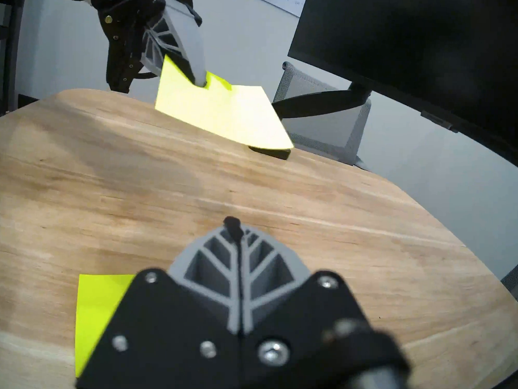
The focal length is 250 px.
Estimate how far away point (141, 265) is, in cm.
21.1
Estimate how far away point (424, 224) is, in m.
0.557
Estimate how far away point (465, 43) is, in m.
0.249
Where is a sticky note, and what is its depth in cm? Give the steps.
Location: (237, 113)
Edges: (159, 85), (282, 125)
Apparent size = sqrt((282 - 159)^2 + (125 - 85)^2) = 129 px
True size ≈ 7.5 cm
Depth = focal length * true size / apparent size = 250 * 7.5 / 129 = 14.5 cm
